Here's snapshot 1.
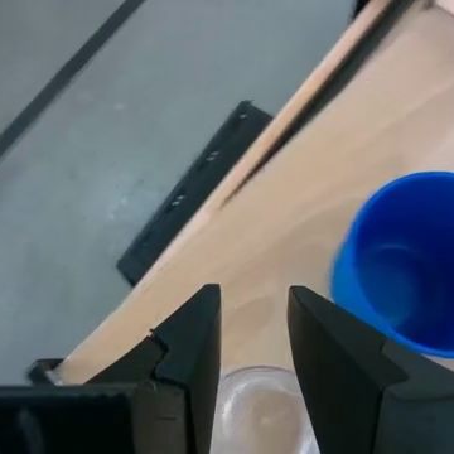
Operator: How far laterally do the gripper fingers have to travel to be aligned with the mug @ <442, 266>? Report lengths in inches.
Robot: Right by 5.0 in.
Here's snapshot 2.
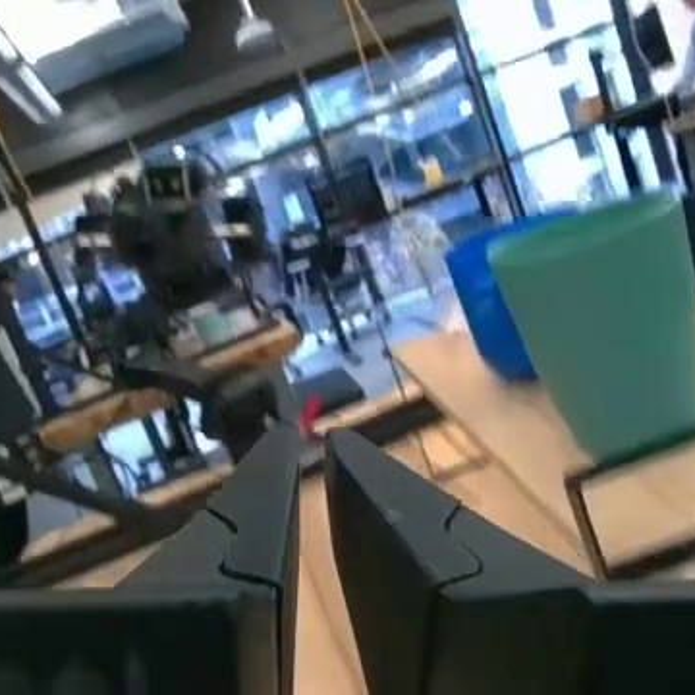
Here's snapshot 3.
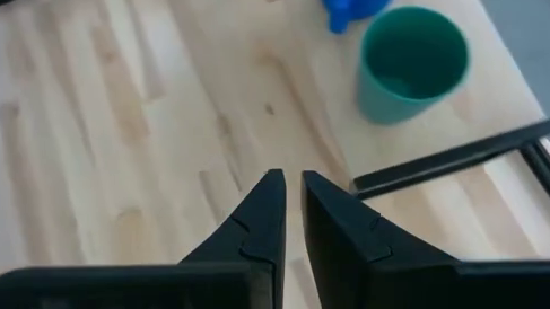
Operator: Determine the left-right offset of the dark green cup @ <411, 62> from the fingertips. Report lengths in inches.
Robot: Right by 4.6 in.
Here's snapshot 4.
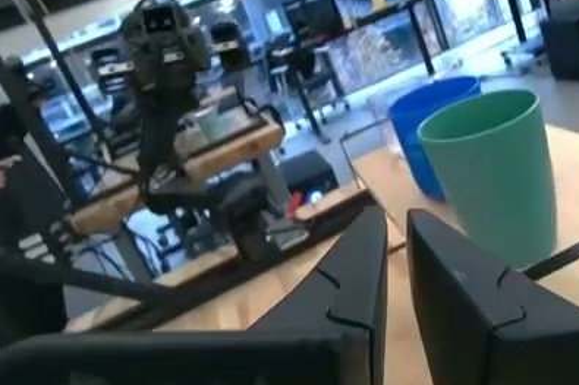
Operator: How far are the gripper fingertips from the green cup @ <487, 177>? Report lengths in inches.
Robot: 7.0 in.
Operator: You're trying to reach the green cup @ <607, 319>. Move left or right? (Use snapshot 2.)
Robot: Right.
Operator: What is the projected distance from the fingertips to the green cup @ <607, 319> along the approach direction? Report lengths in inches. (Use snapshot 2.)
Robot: 5.4 in.
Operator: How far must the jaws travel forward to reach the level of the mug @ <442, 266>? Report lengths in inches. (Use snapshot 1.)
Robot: 5.2 in.
